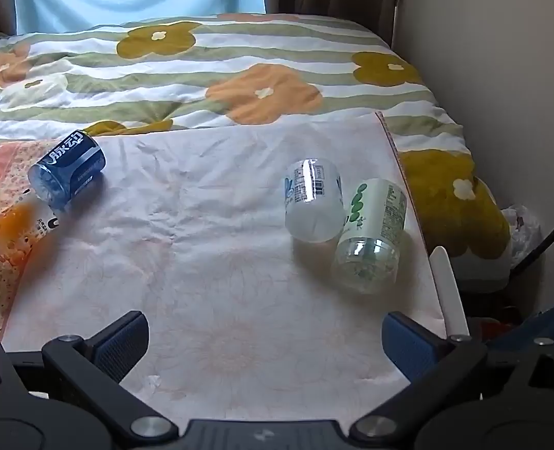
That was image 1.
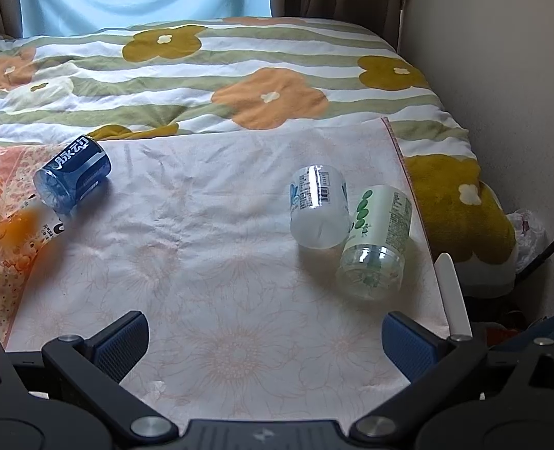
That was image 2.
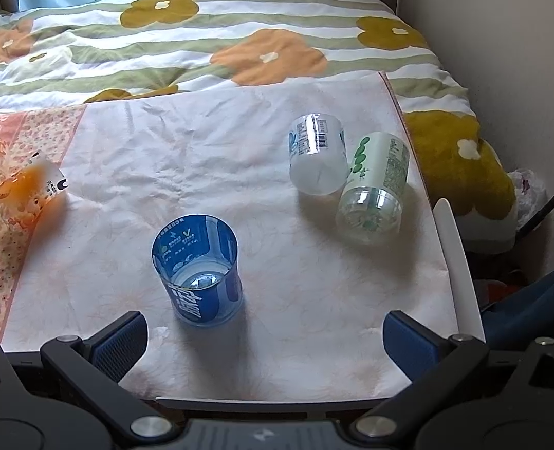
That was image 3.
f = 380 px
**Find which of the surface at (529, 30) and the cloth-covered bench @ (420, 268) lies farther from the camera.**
The surface at (529, 30).

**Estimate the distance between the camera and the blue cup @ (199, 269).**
~12.8 in.

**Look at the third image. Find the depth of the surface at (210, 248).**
~12.5 in.

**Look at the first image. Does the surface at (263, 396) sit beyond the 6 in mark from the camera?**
Yes.

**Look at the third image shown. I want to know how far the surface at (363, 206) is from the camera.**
~13.9 in.

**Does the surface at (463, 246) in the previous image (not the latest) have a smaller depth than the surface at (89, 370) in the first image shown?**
No.

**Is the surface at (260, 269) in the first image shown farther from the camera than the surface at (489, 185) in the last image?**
No.

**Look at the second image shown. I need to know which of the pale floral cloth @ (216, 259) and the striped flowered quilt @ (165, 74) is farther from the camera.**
The striped flowered quilt.

